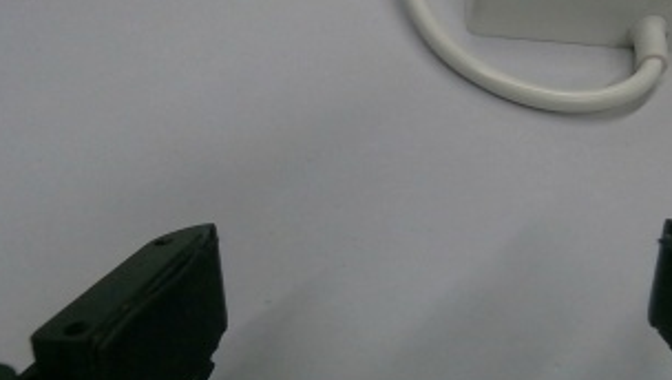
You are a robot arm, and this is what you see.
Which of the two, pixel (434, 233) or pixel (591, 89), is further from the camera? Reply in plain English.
Of pixel (434, 233) and pixel (591, 89), the more remote from the camera is pixel (591, 89).
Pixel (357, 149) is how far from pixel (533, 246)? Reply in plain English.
Pixel (533, 246) and pixel (357, 149) are 2.4 inches apart.
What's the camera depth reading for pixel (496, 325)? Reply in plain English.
The estimated depth of pixel (496, 325) from the camera is 4.6 inches.
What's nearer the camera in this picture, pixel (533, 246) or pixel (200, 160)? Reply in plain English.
Out of pixel (533, 246) and pixel (200, 160), closest to the camera is pixel (533, 246).
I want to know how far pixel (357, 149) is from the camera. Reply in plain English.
The image puts pixel (357, 149) at a depth of 5.9 inches.
